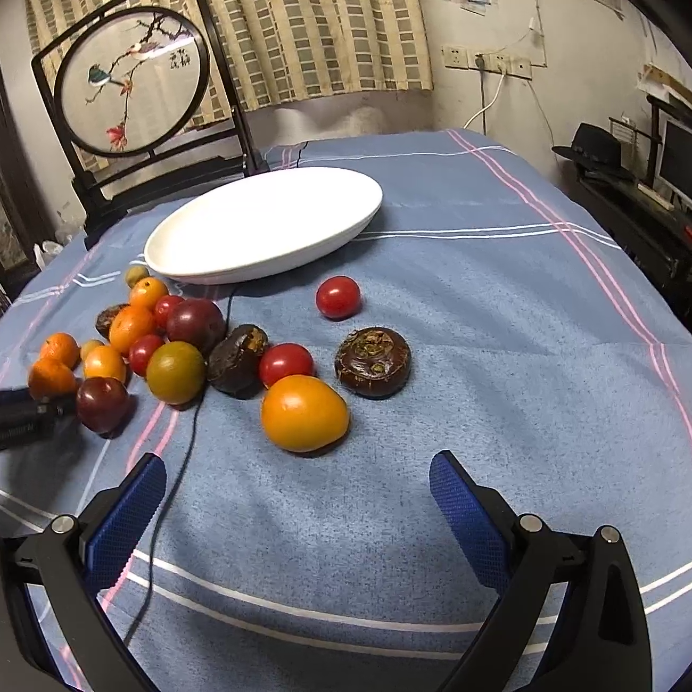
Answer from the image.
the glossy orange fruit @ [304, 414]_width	41 mm.
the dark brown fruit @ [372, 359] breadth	41 mm.
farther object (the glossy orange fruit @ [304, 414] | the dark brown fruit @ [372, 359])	The dark brown fruit.
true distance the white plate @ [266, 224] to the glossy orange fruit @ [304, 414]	267 mm.
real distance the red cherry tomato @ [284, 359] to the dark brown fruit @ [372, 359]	47 mm.
